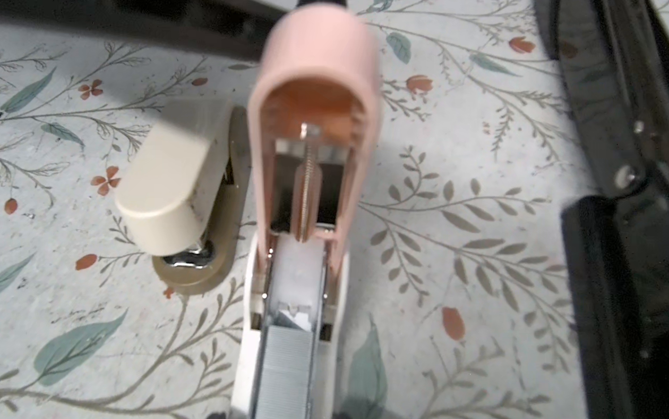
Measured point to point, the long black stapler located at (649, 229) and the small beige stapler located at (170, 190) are 0.13 m apart.
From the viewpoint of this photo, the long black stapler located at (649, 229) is 0.11 m away.
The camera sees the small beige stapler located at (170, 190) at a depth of 0.09 m.
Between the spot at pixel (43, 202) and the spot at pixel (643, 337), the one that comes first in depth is the spot at pixel (643, 337).
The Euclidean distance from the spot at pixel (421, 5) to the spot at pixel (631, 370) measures 0.18 m.
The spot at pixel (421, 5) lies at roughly 0.21 m from the camera.
